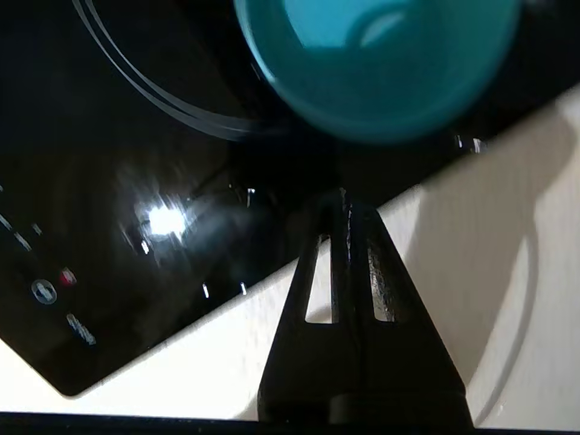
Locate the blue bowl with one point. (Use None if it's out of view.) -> column 379, row 60
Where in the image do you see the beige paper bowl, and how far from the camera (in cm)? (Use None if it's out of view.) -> None
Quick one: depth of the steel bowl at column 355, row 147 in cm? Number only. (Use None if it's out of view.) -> None
